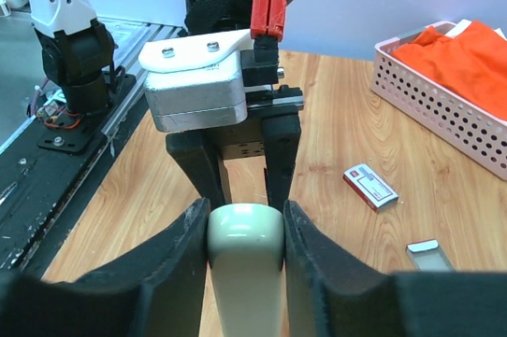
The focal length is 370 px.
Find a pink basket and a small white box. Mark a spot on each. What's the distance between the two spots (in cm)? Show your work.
Pink basket: pixel (472, 130), depth ≈ 51.8 cm
Small white box: pixel (360, 176), depth ≈ 49.2 cm
Gap across the image ≈ 18.1 cm
Depth gap = 51.8 - 49.2 = 2.6 cm
Distance = √(gap across the image² + depth gap²) = √(18.1² + 2.6²) = 18.3 cm
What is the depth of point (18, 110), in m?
0.574
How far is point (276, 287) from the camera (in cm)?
13.6
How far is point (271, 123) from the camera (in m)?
0.209
